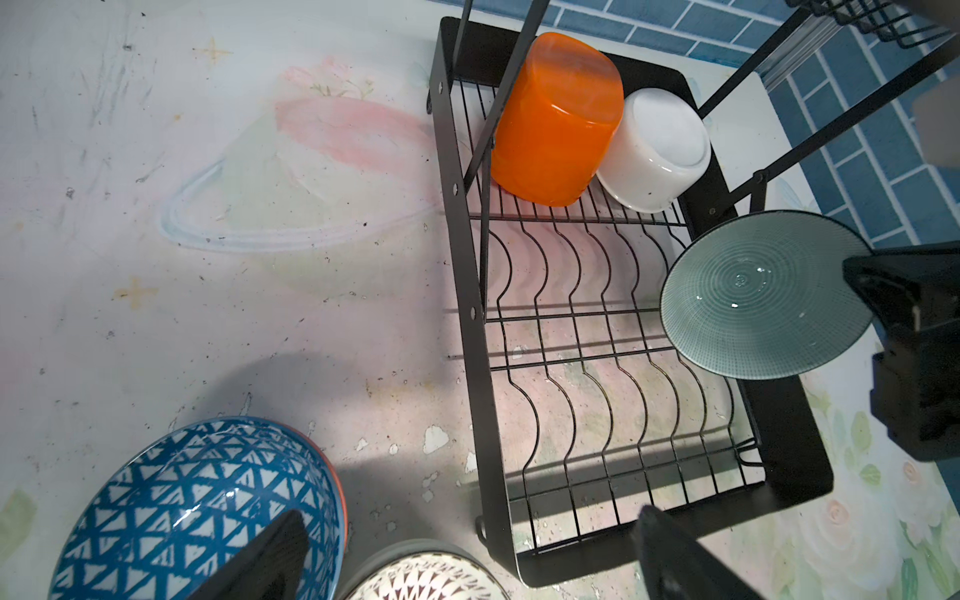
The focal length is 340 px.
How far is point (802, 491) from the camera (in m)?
0.28
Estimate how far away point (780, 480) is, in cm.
29.9
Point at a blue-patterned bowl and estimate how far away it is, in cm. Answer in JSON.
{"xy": [205, 488], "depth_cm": 19.1}
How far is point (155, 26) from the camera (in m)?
0.29
